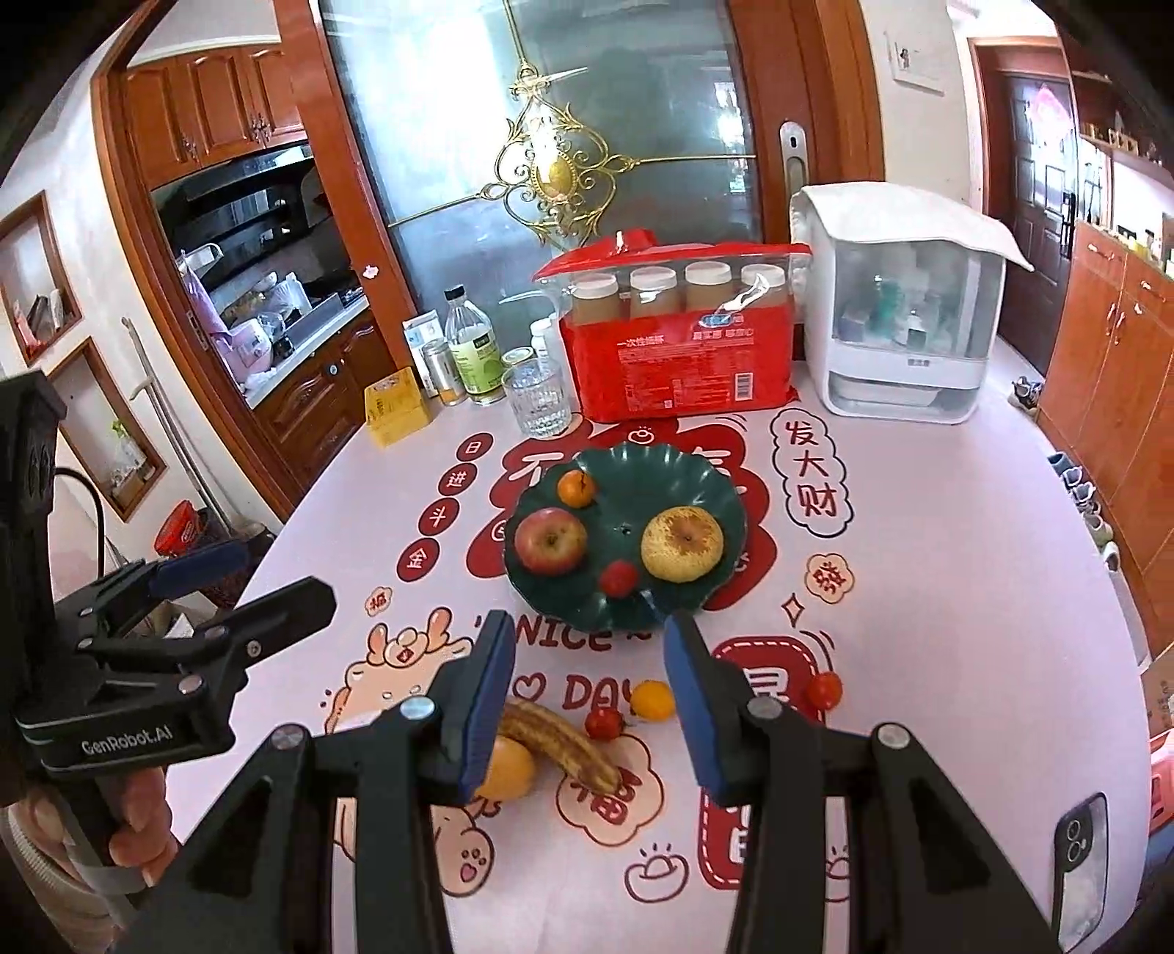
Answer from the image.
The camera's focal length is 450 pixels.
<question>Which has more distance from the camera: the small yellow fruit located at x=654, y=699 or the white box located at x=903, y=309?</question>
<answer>the white box</answer>
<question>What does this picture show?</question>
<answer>Two black grippers are held over a table with a decorated pink cover, where fruit sits on and around a dark green plate.</answer>
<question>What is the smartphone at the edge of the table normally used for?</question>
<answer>Making calls and using apps</answer>
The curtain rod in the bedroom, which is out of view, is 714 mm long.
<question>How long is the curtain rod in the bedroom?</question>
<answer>The curtain rod is 714 mm long.</answer>
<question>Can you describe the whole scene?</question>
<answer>A table with a pink cover printed with red Chinese characters and cartoons stands in a home, with fruit both on a scalloped green plate and loose on the cover. Bottles, a glass, a red package and a white cabinet with a clear front are lined up at the back of the table. Behind it are a glass door with gold decoration, a kitchen on the left and a hallway with wooden cabinets on the right.</answer>
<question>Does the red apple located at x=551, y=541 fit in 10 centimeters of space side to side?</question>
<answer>yep</answer>
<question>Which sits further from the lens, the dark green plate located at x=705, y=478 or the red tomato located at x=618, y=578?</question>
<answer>the dark green plate</answer>
